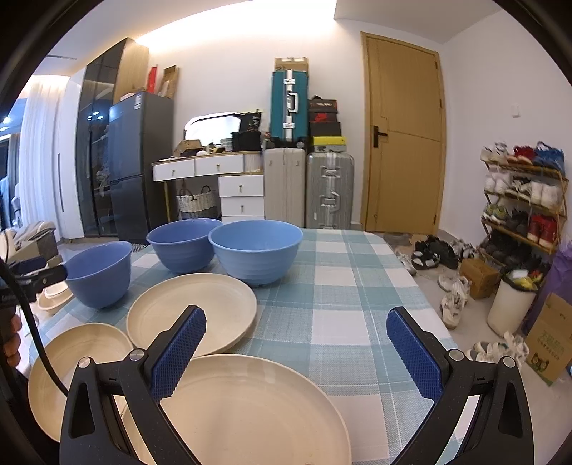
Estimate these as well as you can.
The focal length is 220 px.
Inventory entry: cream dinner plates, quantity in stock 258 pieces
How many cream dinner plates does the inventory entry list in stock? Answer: The entry lists 258 pieces.
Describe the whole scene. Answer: A table covered with a checkered cloth holds several blue bowls and cream plates, with a gripper's dark fingers in the foreground. Behind it are suitcases, a white desk with drawers, a dark fridge and a closed door. Shoes fill a rack on the right and lie on the floor nearby.
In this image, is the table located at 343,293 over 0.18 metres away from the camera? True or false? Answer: true
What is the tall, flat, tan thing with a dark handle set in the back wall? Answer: It is a door.
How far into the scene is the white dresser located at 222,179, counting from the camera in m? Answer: 1.6
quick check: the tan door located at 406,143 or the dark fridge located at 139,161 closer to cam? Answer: dark fridge
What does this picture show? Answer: It shows blue bowls and cream plates on a cloth-covered table in a room with suitcases, a door and a shoe rack.
